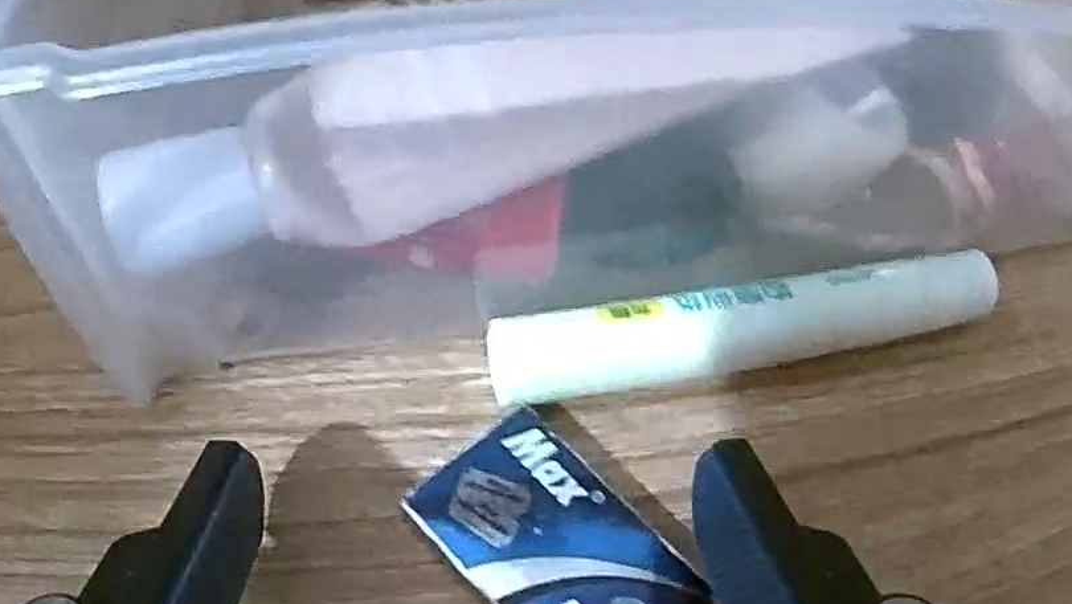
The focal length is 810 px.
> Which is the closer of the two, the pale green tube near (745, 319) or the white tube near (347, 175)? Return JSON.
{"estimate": "white tube"}
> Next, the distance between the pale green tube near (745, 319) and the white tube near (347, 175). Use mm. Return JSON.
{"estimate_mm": 76}
